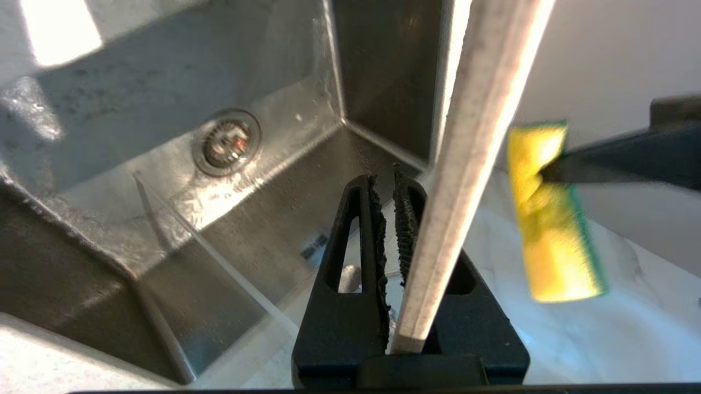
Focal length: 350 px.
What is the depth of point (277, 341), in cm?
52.2
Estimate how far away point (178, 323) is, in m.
0.502
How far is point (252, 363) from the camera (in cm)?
50.6
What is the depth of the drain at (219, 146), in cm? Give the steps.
Real span ~ 11.4 cm
Edge pixels: (197, 165), (254, 118)
Span in pixels = sqrt((254 - 197)**2 + (165 - 118)**2) = 74 px
Distance = focal length * real span / span in pixels = 350 * 11.4 / 74 = 53.9 cm
